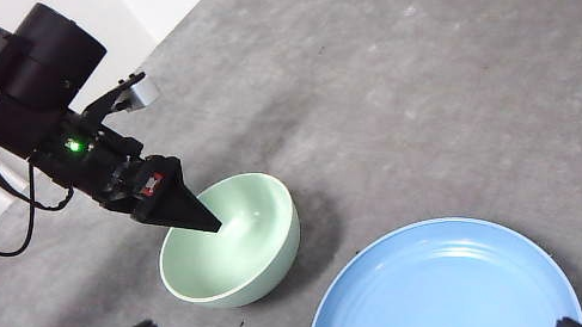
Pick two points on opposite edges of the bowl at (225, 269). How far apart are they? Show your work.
Real span ≈ 13.3 cm
Opposite edges: (187, 301), (283, 185)
Apparent span = √((283 - 187)² + (301 - 185)²) = 151 px
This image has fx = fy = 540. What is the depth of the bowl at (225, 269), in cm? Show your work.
Distance from the camera = focal length × real span / apparent span = 540 × 13.3 / 151 = 47.6 cm
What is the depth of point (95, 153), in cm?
43.6
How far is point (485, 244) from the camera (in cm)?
41.9
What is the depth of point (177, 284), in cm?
48.3
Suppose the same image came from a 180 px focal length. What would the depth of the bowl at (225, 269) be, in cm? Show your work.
Distance from the camera = focal length × real span / apparent span = 180 × 13.3 / 151 = 15.9 cm
